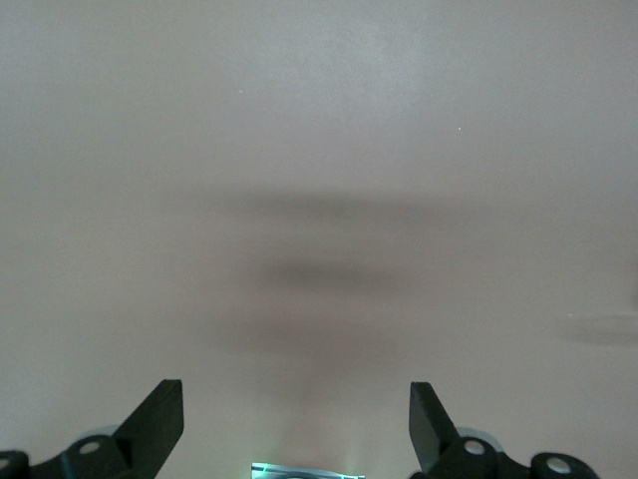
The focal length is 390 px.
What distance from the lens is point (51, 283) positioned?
0.58m

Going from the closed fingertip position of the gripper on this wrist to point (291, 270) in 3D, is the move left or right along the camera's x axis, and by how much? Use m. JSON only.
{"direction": "left", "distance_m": 0.033}

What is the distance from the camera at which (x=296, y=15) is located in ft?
1.44

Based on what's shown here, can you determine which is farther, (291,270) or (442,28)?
(291,270)

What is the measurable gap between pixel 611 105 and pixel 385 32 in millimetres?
279

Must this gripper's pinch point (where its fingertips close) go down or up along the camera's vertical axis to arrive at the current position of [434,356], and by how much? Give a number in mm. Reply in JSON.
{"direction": "down", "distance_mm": 106}

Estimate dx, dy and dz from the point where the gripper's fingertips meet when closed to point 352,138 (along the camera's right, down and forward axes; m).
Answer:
(0.048, -0.194, 0.317)

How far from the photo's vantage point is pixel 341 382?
601 millimetres

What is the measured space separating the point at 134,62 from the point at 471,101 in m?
0.41

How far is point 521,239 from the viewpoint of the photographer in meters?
0.51

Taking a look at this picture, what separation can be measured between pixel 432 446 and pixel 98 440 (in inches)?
3.81

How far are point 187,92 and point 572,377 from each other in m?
0.67

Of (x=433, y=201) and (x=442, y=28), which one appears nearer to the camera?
(x=442, y=28)

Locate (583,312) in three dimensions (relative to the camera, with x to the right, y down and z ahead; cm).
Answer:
(36.7, 9.7, 53.8)

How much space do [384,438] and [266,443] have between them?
0.653 feet

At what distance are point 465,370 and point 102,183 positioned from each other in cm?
58.6

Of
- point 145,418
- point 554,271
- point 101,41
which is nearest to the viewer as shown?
point 145,418

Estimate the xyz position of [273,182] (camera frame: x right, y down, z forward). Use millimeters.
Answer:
(-63, -81, 506)

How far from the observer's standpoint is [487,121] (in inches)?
18.26

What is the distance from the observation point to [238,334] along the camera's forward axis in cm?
58.5

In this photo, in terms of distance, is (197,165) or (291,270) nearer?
(197,165)

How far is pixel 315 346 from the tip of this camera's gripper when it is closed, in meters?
0.43

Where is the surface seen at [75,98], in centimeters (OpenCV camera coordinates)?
(-31.4, -18.5, 48.7)

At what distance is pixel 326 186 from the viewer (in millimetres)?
503

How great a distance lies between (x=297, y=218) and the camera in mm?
520

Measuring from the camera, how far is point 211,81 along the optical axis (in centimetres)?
47.0

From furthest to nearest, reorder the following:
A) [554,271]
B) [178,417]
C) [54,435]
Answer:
[54,435]
[554,271]
[178,417]
